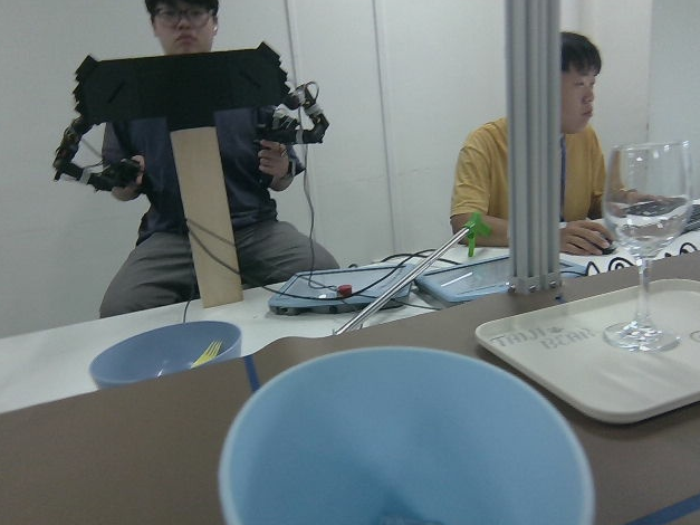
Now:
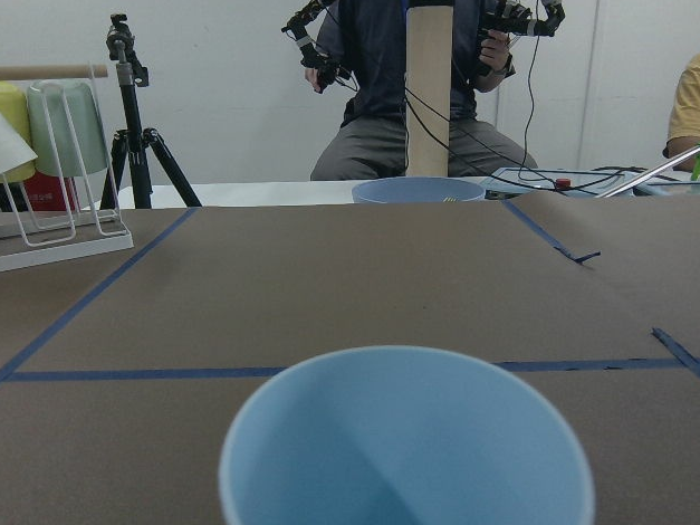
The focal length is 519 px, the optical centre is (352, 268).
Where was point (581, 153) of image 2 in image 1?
[393, 224]
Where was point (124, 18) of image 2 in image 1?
out of view
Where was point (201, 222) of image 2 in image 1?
out of view
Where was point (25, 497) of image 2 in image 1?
out of view
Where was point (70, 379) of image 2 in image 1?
out of view
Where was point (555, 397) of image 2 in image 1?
out of view
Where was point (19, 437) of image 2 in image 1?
out of view
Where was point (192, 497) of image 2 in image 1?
out of view
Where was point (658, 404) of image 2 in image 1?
out of view
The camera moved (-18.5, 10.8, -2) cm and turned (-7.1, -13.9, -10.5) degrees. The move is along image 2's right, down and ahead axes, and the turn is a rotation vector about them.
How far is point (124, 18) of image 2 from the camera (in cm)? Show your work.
Match in image 1: out of view, so can't triangulate
Depth by eye ≈ 77.4 cm
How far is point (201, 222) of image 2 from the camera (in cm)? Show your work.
Match in image 1: out of view, so can't triangulate
Depth by eye ≈ 60.8 cm
